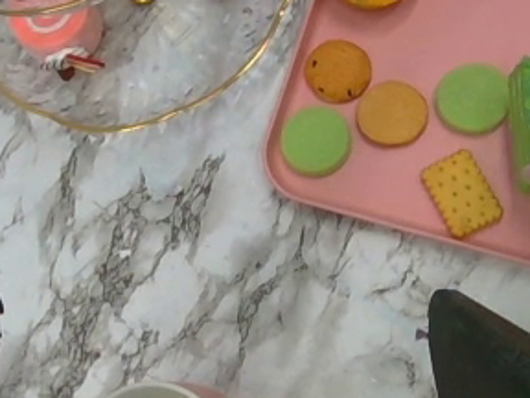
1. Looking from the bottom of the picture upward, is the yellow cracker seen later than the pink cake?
no
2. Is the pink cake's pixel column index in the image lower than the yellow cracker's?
yes
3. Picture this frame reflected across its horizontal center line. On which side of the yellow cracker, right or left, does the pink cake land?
left
